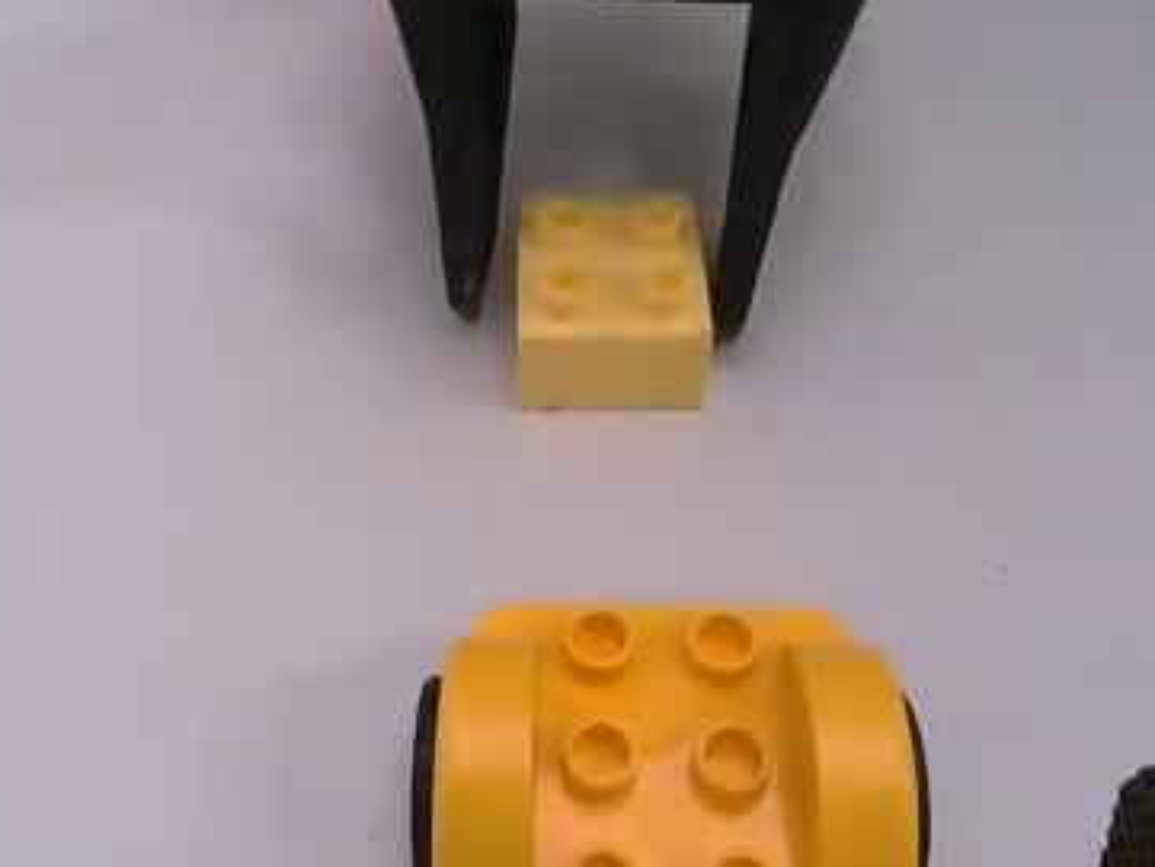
- farther from viewpoint the yellow block at (615, 308) vs the yellow car at (673, 820): the yellow block
- breadth of the yellow block at (615, 308): 3.1 cm
